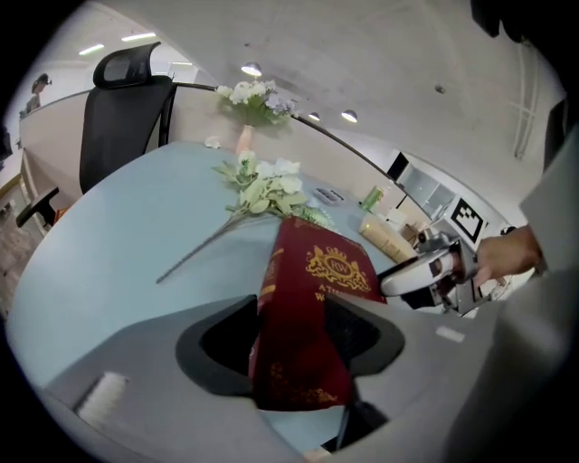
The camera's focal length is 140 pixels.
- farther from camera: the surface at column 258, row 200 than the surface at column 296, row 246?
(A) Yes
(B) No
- A
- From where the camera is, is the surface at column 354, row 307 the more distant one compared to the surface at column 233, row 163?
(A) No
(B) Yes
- A
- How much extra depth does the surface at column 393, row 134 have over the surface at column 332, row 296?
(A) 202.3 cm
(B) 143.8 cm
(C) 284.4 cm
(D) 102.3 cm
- C
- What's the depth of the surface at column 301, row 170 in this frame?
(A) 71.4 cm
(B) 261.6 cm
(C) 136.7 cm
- A
